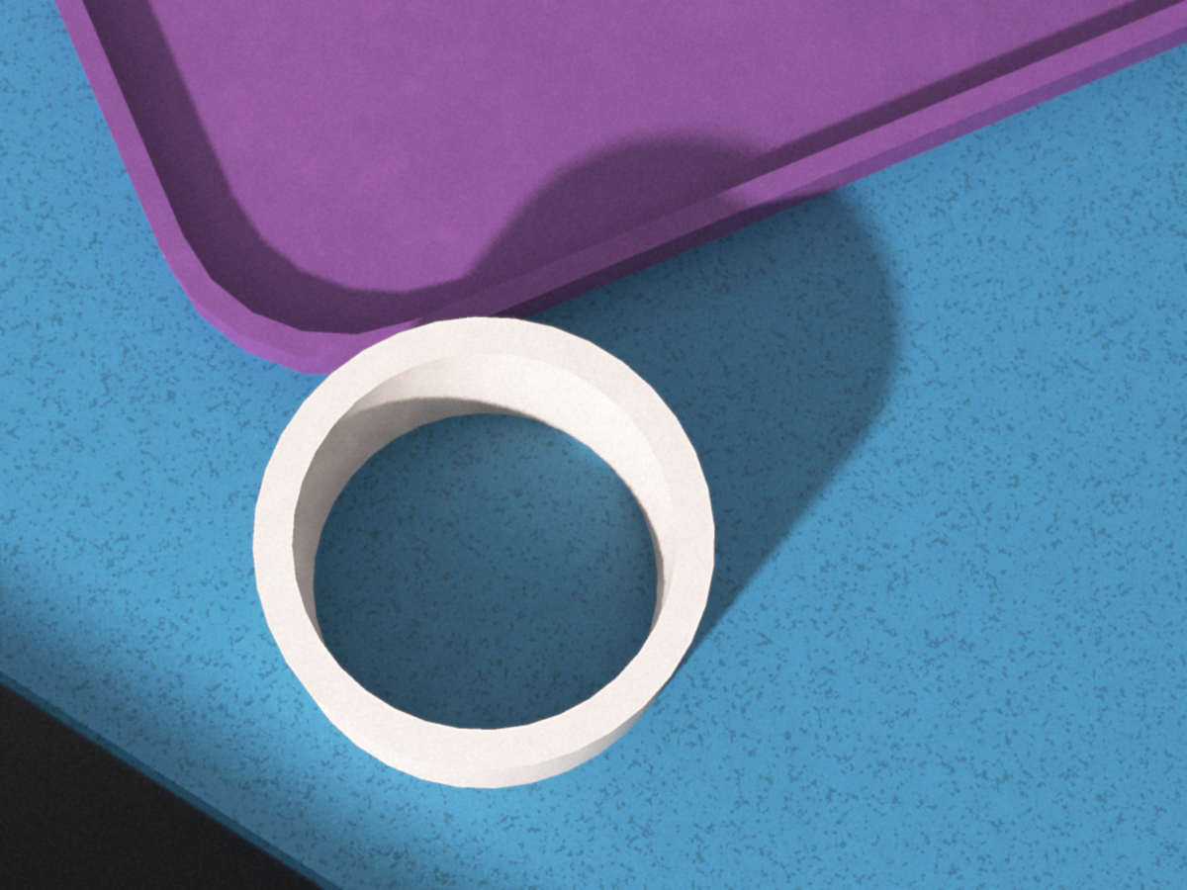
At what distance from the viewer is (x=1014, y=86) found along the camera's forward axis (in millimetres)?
470

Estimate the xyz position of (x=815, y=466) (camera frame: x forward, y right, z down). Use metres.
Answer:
(0.460, 0.050, 0.005)

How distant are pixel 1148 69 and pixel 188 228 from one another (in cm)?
22.9

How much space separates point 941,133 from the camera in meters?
0.470

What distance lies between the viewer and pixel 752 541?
455mm

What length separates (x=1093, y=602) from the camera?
1.494 ft

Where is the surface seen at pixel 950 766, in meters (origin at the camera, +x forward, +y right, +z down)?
(0.445, 0.078, 0.070)

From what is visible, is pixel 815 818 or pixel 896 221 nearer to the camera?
pixel 815 818

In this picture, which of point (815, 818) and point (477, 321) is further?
point (815, 818)

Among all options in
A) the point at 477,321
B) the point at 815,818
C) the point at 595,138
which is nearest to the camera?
the point at 477,321

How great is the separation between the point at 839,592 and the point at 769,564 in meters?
0.017

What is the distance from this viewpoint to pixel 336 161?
0.469 meters

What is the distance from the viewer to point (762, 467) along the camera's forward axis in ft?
1.507

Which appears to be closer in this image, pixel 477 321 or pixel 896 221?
pixel 477 321

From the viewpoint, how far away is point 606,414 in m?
0.424

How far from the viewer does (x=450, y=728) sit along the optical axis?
0.394 m

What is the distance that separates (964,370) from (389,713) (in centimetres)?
16.0

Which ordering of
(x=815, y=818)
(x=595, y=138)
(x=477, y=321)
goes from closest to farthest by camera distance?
1. (x=477, y=321)
2. (x=815, y=818)
3. (x=595, y=138)

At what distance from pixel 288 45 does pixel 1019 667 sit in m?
0.219

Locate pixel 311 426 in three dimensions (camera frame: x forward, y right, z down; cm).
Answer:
(40.7, -5.6, -0.4)

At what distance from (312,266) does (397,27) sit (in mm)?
62

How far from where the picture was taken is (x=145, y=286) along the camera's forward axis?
0.463 m

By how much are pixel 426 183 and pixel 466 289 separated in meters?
0.027
